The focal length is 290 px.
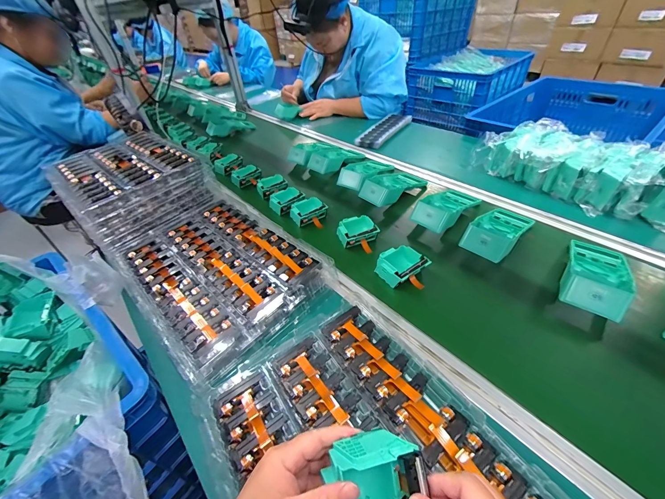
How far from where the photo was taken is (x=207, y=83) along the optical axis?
1858mm

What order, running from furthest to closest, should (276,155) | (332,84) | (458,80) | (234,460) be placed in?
(458,80) → (276,155) → (332,84) → (234,460)

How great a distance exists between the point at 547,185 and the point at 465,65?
150.7 cm

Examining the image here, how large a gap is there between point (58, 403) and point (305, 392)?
28.3cm

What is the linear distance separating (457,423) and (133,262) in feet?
1.965

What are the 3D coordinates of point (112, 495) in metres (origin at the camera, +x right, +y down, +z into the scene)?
(-0.236, 0.264, 0.314)

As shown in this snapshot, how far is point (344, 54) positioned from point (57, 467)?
1417 millimetres

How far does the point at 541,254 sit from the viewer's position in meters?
0.577

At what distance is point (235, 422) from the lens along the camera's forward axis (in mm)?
349

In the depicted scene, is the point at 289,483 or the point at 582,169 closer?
the point at 289,483

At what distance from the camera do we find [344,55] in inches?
47.74

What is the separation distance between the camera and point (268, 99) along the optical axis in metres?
1.531

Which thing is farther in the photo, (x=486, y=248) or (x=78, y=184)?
(x=78, y=184)

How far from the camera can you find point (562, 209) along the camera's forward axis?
70.6 cm

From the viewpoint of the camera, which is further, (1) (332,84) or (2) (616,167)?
(1) (332,84)

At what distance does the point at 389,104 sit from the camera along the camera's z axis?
118.1 cm

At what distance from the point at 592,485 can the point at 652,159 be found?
2.329 ft

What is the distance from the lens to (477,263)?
570mm

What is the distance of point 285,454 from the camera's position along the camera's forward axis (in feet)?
0.823

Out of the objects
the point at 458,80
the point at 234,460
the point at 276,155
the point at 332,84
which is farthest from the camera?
the point at 458,80

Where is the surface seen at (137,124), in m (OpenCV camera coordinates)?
(-0.563, -0.362, 0.845)

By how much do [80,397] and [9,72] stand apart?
3.817 ft

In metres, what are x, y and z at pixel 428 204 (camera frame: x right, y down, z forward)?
(0.219, -0.103, 0.671)
